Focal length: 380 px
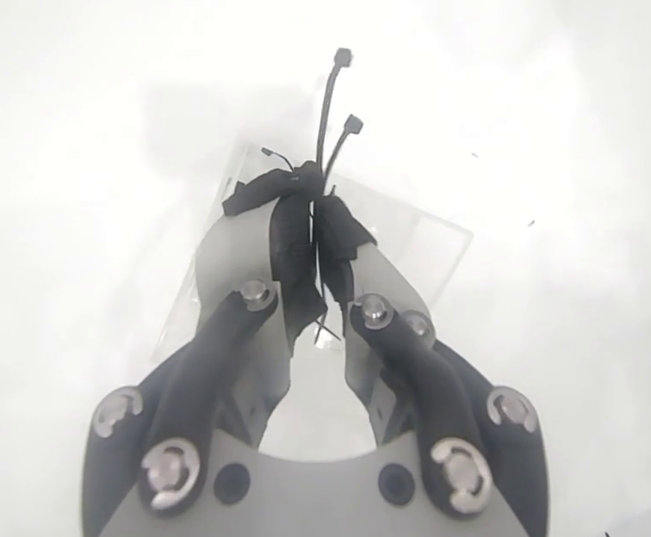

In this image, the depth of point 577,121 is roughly 6.9 in.
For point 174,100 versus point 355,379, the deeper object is point 174,100.
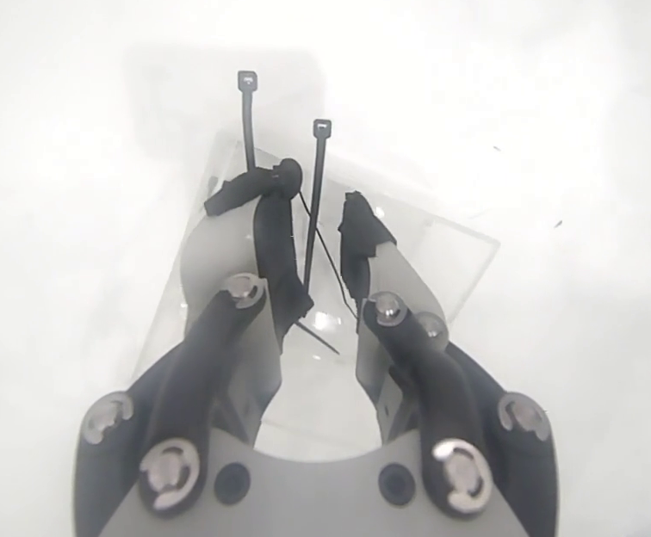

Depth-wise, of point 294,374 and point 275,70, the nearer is point 275,70.
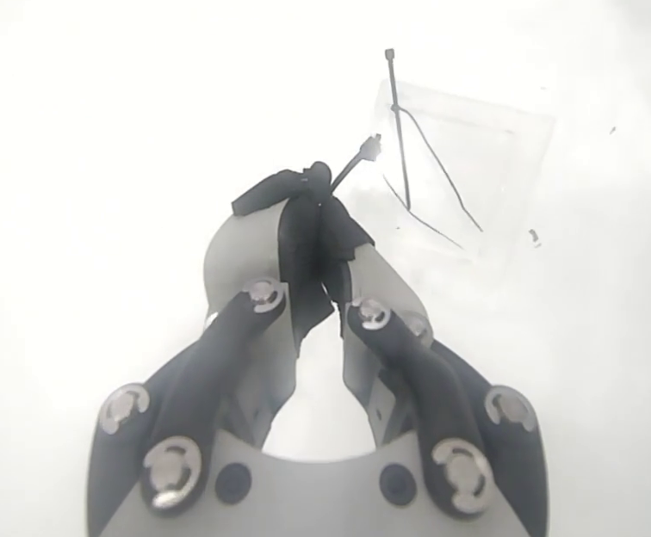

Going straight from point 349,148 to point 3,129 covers 10.5 in.
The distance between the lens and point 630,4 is 8.1 in.
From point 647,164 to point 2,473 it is 20.4 in.
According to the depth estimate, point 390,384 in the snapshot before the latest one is 3.5 in from the camera.
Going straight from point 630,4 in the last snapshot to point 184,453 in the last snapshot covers 12.1 in.
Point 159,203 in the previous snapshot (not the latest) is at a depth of 5.9 in.
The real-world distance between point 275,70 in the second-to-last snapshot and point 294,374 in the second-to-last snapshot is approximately 5.4 in.
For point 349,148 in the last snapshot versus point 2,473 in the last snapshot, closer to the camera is point 349,148 in the last snapshot.
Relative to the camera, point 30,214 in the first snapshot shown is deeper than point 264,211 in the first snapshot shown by 1.9 in.
